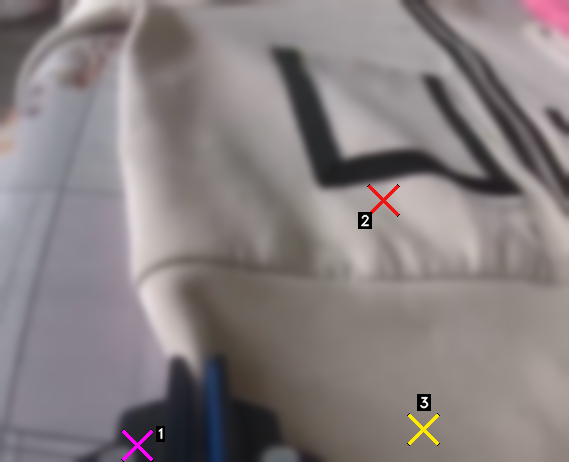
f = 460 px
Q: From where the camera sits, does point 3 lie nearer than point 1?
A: no
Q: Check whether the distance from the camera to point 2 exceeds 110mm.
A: yes
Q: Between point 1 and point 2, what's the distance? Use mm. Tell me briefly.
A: Around 143mm.
